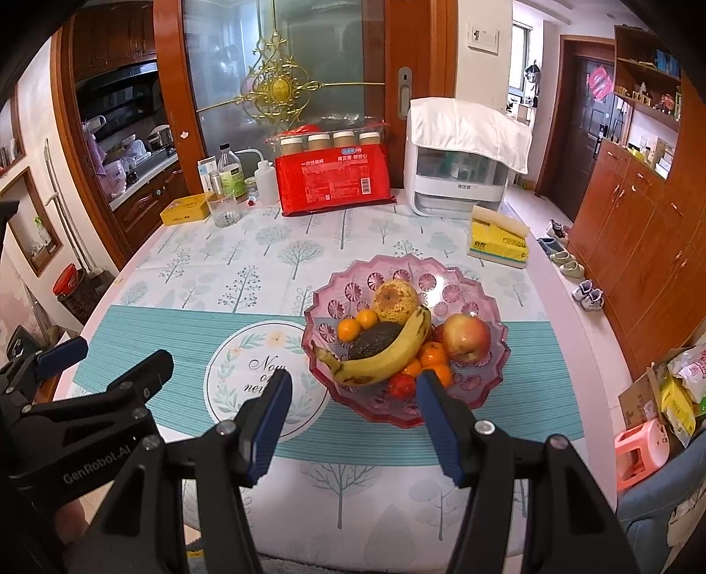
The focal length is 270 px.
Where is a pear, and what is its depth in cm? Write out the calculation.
Position in the image: (395, 298)
Endpoints: (379, 319), (410, 284)
Apparent size = √((410 - 379)² + (319 - 284)²) = 47 px
Real size ≈ 6.9 cm
Depth = focal length × real size / apparent size = 270 × 6.9 / 47 = 39.6 cm
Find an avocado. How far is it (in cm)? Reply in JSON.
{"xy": [373, 338], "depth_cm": 35.0}
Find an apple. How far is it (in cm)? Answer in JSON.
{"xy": [468, 338], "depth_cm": 30.5}
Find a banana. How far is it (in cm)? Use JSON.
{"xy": [388, 353], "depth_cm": 31.4}
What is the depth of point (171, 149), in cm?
150.0
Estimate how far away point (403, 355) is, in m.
0.310
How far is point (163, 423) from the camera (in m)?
0.310
